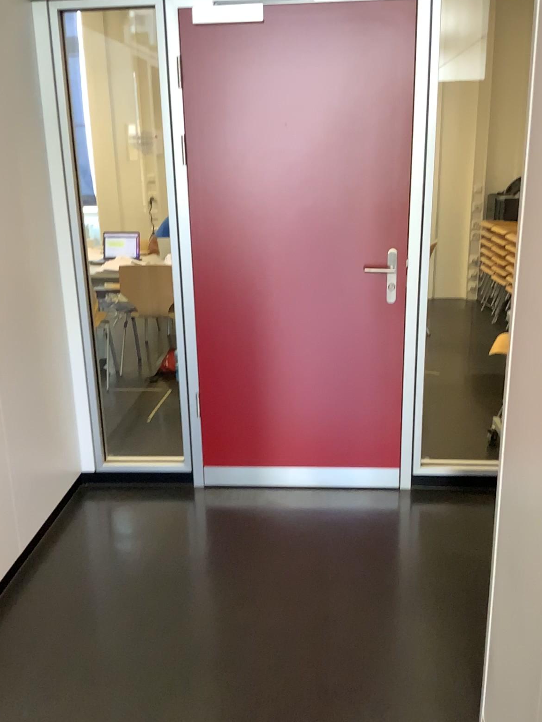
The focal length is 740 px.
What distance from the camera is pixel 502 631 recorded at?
1.71 metres

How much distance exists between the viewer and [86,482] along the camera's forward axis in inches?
141

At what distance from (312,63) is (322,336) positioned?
44.5 inches

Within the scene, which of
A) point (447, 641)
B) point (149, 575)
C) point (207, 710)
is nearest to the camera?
point (207, 710)

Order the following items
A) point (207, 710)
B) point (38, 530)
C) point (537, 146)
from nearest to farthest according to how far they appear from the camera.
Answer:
point (537, 146) → point (207, 710) → point (38, 530)

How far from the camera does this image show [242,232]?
125 inches

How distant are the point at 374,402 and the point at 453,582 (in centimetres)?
92

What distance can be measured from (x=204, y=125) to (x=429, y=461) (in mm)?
1932

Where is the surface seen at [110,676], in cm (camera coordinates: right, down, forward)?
(-50, 98, 227)

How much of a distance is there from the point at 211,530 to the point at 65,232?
145 cm

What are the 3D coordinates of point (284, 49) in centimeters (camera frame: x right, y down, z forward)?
(5, -125, 296)

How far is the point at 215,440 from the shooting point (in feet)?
11.4

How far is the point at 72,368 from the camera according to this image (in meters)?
3.41

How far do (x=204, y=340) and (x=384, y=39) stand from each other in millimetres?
1450

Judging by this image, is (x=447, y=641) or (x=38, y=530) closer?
(x=447, y=641)

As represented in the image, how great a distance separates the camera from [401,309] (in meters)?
3.20

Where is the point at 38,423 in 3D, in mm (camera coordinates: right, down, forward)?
(-953, 255, 3006)

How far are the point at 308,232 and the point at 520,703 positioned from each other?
6.83ft

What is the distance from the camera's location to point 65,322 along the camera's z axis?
10.8 feet

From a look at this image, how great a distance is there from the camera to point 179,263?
10.7ft

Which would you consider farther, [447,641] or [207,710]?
[447,641]

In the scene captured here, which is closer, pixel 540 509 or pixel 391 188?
pixel 540 509

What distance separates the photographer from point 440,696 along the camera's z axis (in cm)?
216
